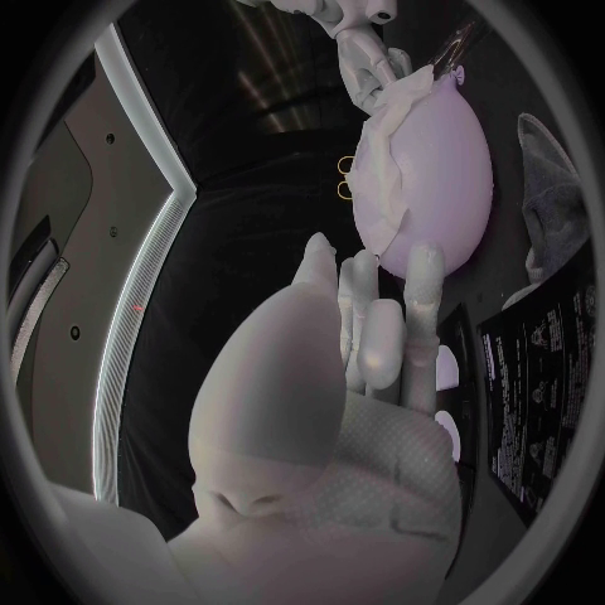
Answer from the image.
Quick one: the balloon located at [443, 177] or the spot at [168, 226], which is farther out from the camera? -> spot at [168, 226]
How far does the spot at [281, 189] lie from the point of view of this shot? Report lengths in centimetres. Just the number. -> 93.1
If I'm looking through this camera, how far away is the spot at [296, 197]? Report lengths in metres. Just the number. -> 0.883
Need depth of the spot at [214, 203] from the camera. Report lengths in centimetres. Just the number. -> 105.3
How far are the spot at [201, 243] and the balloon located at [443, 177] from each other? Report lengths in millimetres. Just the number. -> 1151
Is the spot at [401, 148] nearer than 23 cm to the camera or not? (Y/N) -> Y
